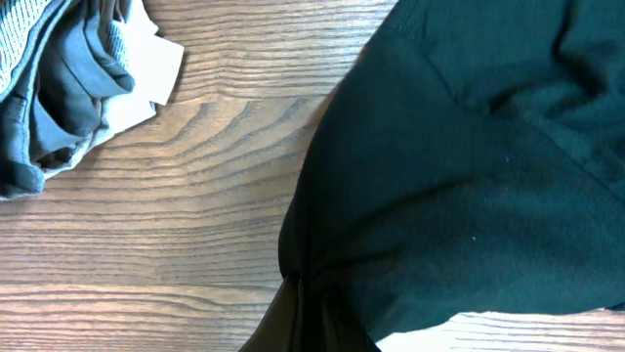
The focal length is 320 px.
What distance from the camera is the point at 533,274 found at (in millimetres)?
188

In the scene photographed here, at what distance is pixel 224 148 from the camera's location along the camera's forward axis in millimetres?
203

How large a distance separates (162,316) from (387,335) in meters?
0.153

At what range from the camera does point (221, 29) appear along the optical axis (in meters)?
0.195

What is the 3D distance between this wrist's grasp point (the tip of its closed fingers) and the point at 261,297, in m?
0.130

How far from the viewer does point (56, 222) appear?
21.9 centimetres

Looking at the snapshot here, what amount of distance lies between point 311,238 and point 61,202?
0.175 meters

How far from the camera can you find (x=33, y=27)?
135mm

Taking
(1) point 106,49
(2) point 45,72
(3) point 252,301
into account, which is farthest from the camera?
(3) point 252,301

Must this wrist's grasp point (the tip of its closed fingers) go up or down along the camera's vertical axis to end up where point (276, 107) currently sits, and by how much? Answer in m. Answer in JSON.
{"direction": "up", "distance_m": 0.077}

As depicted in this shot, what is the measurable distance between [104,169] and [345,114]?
6.45 inches

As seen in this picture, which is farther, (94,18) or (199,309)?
(199,309)

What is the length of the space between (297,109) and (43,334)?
0.246 meters

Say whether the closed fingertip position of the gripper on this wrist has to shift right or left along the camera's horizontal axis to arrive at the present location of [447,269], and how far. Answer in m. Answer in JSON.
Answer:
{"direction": "right", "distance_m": 0.081}

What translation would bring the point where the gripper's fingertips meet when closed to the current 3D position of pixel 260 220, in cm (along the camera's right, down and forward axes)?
(-3.4, -0.5, 11.0)

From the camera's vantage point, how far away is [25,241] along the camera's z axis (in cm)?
22.3

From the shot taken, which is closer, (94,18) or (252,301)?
(94,18)

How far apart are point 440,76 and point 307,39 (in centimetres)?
8.5

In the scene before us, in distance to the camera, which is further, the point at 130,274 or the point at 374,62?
the point at 130,274

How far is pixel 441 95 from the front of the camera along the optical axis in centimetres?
19.5

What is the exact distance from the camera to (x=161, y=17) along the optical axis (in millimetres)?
197

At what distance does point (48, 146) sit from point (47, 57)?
4.3 cm

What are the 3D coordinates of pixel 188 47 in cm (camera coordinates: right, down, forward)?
(-7.8, -8.1, 19.8)

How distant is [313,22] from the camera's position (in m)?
0.190

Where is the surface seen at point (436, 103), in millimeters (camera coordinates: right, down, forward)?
(75, -45, 195)

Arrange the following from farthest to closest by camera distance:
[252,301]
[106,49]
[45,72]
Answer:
[252,301] > [106,49] > [45,72]

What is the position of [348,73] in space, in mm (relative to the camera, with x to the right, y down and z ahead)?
(21, -62, 191)
